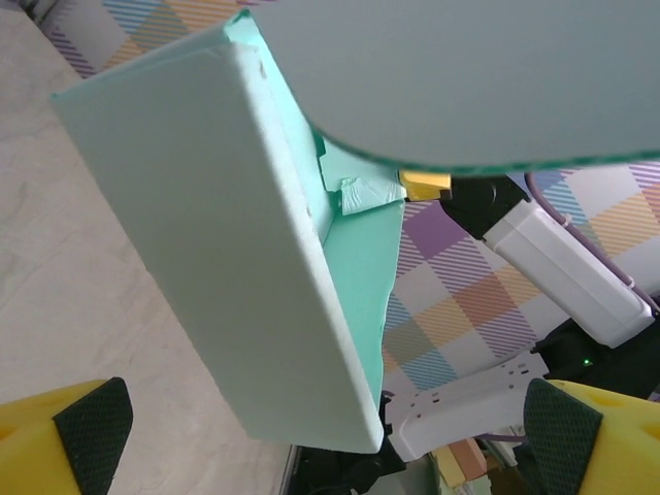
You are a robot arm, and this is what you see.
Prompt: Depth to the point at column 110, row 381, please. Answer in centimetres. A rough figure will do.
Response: 9 cm.

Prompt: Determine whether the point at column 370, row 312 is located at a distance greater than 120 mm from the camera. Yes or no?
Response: Yes.

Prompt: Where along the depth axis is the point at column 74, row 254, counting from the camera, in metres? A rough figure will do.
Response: 0.44 m.

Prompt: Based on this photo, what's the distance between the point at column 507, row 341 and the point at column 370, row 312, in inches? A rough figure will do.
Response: 29 in.

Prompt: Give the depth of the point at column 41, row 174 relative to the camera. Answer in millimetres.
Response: 463 mm.

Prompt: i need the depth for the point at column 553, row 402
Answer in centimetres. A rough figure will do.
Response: 8 cm.

